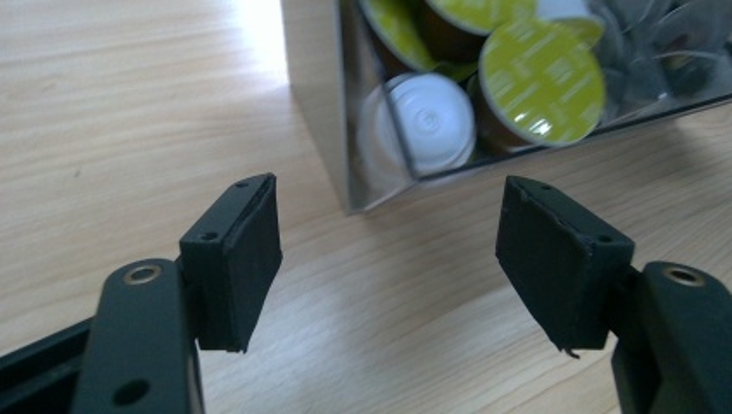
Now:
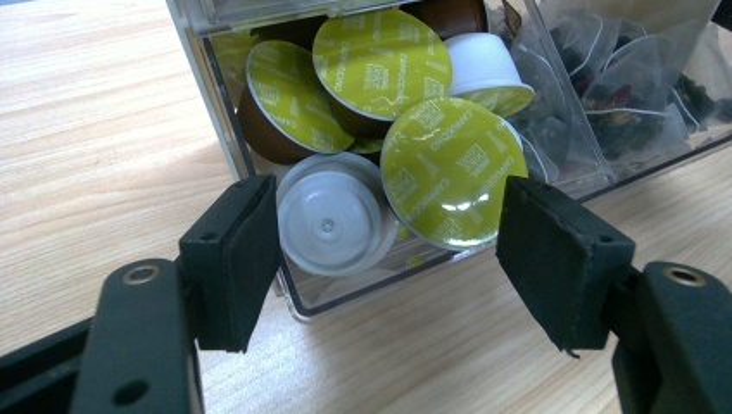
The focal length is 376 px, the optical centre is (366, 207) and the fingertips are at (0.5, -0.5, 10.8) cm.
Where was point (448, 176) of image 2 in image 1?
[536, 82]
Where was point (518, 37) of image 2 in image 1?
out of view
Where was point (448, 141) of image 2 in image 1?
[536, 54]
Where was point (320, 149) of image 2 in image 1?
[414, 64]
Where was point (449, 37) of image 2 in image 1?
out of view
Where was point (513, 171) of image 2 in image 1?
[590, 86]
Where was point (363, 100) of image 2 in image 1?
[462, 16]
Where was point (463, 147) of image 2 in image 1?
[549, 60]
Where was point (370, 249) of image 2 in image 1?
[459, 147]
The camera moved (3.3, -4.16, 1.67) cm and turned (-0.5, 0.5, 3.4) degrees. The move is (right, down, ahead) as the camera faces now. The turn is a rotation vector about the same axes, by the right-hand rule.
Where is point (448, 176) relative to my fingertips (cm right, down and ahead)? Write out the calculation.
Same point in image 1: (536, 82)
Lens distortion: small
With the camera's turn undone = (536, 82) rotated by (0.5, -0.5, -3.4) degrees = (525, 69)
Disparity in y = 69 - 176 = -107 px
Pixels from centre = 69 - 207 = -138 px
Depth = (focal length * move down - pixels from centre * move ahead) / disparity = (376 * (-4.16) - (-138) * 1.67) / (-107) = (-1564.16 - (-230.46)) / (-107) = -1333.7 / (-107) = 12.5 cm
Right of the camera = (x - centre x) * depth / focal length = (448 - 366) * 12.5 / 376 = 2.7 cm
Down from the camera = (y - centre y) * depth / focal length = (176 - 207) * 12.5 / 376 = -1.0 cm
Offset = (right, down, depth) - fingertips = (2.7, -1.0, 12.5) - (0.5, -0.5, 10.8) = (2.2, -0.5, 1.7) cm
Is that point where the fingertips would close? no
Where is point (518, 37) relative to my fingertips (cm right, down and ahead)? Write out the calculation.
Same point in image 1: out of view, so can't triangulate
Estimated depth ≈ 18.5 cm
Right of the camera ≈ 7.6 cm
Down from the camera ≈ -8.5 cm
Offset = (right, down, depth) - fingertips = (7.6, -8.5, 18.5) - (0.5, -0.5, 10.8) = (7.1, -8.0, 7.7) cm
Is that point where the fingertips would close? no
